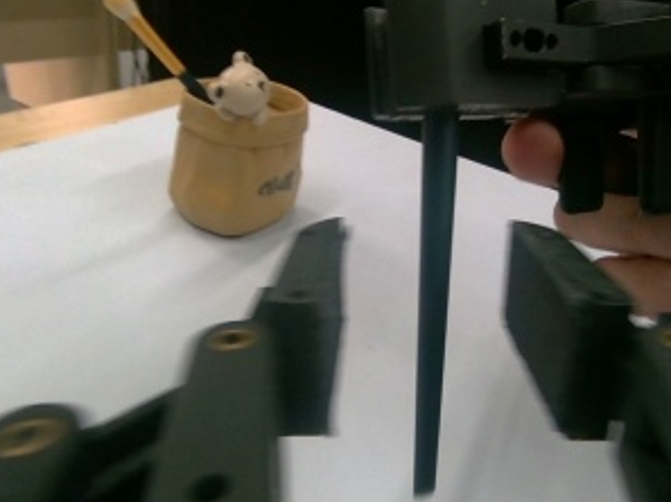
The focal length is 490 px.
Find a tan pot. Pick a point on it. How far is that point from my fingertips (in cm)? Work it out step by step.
Where the fingertips would meet: pixel (421, 283), depth ≈ 11.2 cm
Tan pot: pixel (236, 170), depth ≈ 27.8 cm
Forward = object depth - fingertip depth = 27.8 - 11.2 = 16.6 cm
Right of the fingertips ≈ -8.9 cm
Down from the fingertips ≈ -5.4 cm
Straight-line distance = √(forward² + right² + down²) = √(16.6² + (-8.9)² + (-5.4)²) = 19.6 cm
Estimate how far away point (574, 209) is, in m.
0.157
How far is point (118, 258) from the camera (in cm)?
26.4
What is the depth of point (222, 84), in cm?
24.7
